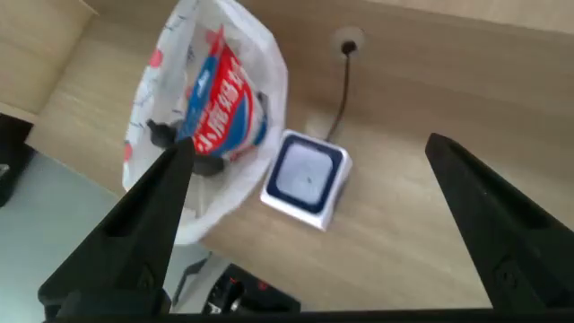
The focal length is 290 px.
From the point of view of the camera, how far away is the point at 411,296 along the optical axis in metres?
0.370

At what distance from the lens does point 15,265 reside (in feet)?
4.653

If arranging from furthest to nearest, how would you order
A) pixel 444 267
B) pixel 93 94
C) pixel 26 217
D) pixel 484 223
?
pixel 26 217
pixel 93 94
pixel 444 267
pixel 484 223

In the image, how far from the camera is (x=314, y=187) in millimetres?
372

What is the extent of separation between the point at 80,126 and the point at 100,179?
0.132m

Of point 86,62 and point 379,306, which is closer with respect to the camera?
point 379,306

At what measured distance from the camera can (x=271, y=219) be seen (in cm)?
43.8

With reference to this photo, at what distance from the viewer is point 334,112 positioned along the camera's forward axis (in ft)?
1.475

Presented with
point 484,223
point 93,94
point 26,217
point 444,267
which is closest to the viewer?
point 484,223

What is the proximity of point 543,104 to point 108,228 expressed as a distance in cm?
49.4

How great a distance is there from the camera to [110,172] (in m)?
0.523

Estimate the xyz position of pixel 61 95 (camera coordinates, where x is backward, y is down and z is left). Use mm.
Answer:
(-610, -133, 466)

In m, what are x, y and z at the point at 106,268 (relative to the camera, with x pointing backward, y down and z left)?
(-0.068, 0.026, 0.042)

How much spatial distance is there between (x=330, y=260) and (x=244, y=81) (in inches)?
10.85

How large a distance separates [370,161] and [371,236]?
103 millimetres

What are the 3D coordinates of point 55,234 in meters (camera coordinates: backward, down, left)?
(-1.405, 0.363, 1.103)

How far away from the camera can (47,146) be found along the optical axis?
0.585 m

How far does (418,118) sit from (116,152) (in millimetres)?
510

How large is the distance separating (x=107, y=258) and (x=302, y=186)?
312 mm

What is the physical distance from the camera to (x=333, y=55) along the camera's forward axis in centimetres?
47.3

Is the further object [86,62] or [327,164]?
[86,62]

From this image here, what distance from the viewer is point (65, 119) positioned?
0.589 m
